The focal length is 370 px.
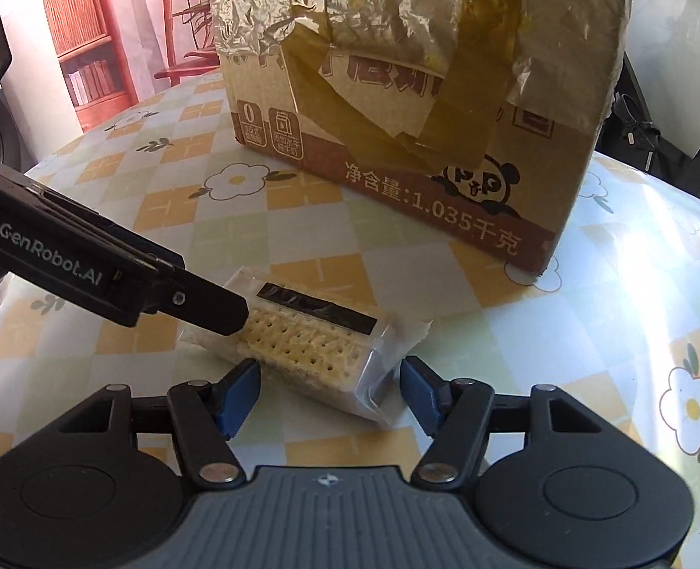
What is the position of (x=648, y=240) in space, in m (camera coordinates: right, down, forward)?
(0.240, -0.032, 0.226)

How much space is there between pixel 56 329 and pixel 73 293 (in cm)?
14.9

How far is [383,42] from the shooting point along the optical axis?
166 mm

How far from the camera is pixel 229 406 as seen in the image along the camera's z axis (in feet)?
0.307

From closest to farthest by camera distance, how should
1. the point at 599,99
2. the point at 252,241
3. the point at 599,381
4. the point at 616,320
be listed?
the point at 599,99, the point at 599,381, the point at 616,320, the point at 252,241

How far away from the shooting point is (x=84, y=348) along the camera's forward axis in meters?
0.179

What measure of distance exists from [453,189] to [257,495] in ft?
0.628

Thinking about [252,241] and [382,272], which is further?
[252,241]

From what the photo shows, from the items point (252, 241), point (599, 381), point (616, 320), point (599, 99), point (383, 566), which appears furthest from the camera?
point (252, 241)

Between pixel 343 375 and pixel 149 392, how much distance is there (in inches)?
4.17

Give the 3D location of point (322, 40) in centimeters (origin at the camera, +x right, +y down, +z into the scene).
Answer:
(-1.4, -14.5, 18.7)

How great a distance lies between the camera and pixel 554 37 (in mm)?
113

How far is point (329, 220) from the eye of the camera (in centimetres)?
24.6

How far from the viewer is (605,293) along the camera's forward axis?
193 mm

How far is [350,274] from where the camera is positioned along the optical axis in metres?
0.213

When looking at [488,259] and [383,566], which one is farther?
[488,259]

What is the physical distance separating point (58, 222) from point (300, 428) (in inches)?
4.87

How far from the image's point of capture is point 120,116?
1.473ft

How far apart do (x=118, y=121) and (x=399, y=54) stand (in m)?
0.464

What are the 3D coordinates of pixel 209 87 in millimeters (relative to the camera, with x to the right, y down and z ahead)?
(-210, -299, 479)

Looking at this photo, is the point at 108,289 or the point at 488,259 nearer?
the point at 108,289

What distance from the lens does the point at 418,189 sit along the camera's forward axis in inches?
8.76

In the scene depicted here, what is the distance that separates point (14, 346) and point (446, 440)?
274 mm
